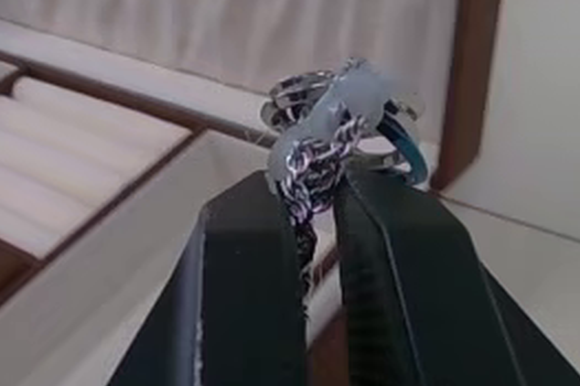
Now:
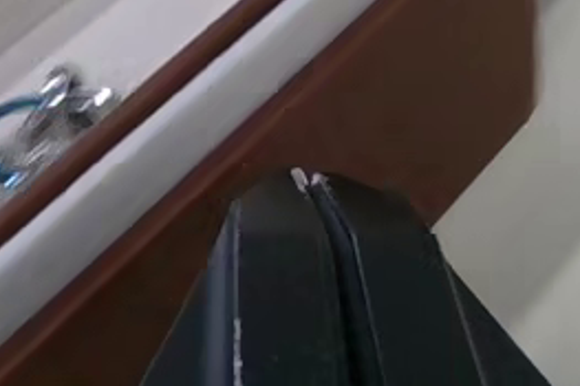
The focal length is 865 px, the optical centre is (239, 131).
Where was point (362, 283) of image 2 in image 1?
on the gripper
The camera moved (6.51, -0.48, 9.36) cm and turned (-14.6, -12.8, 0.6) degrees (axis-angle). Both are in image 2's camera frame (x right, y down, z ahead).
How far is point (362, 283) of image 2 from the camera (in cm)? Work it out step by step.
Match in image 1: it moves with the camera, so can't triangulate
Depth ≈ 7.1 cm
